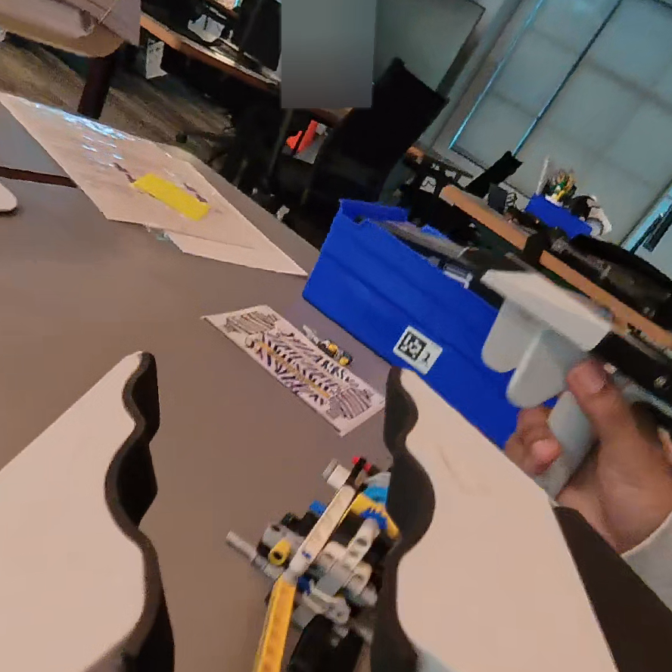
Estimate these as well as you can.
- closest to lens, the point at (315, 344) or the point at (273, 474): the point at (273, 474)
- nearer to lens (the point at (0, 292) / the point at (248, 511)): the point at (248, 511)
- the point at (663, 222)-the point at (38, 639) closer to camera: the point at (38, 639)
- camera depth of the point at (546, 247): 177.6 cm
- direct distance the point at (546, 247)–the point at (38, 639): 183.0 cm
